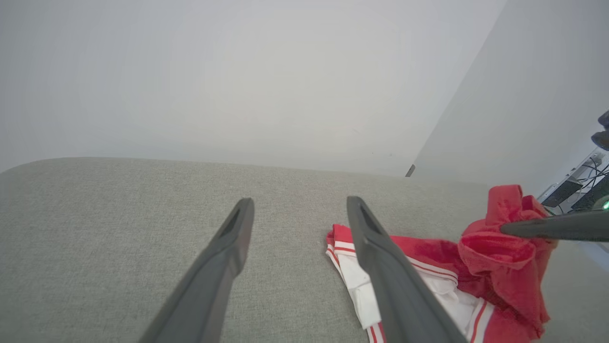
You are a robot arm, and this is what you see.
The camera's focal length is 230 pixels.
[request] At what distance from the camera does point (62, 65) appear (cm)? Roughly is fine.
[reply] 43 centimeters.
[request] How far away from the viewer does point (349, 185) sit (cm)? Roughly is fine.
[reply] 44 centimeters.
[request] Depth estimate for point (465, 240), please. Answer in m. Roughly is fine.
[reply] 0.21 meters.
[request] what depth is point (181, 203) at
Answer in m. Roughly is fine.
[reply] 0.32 meters.
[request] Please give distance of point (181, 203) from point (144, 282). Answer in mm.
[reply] 116 millimeters.
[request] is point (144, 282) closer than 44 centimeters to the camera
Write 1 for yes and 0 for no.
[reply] 1
